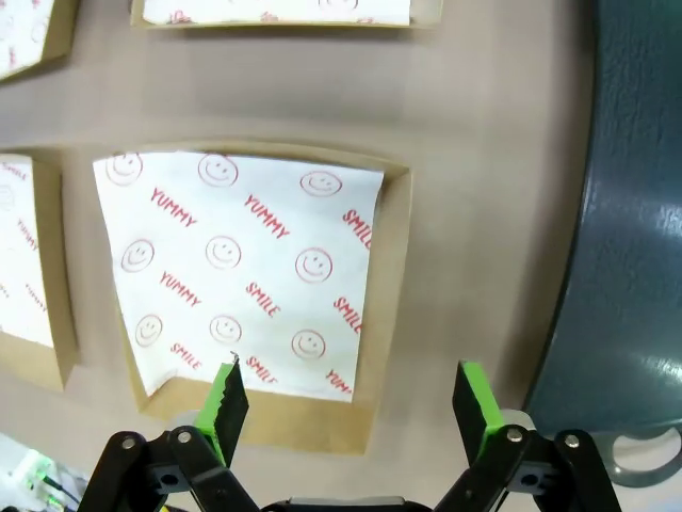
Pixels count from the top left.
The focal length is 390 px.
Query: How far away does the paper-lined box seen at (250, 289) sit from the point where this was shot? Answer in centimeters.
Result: Around 19.2 centimeters.
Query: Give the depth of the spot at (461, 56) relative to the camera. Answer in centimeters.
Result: 15.3 centimeters.
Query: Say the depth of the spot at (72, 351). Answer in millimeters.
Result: 205 millimeters, roughly.
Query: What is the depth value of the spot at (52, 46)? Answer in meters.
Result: Maybe 0.140 meters.
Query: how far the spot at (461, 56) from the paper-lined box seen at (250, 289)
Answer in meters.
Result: Roughly 0.153 meters.
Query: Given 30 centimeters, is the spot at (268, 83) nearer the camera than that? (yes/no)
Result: yes
